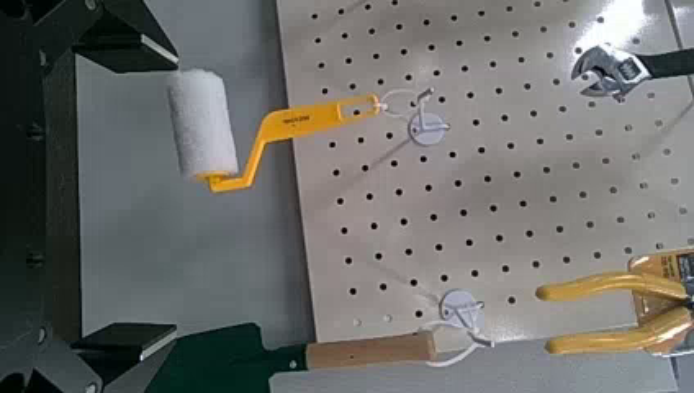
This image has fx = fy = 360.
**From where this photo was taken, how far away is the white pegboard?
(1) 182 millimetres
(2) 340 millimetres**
2

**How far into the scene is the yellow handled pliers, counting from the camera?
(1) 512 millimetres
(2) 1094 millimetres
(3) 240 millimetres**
3

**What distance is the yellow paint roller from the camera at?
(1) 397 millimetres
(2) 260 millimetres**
2

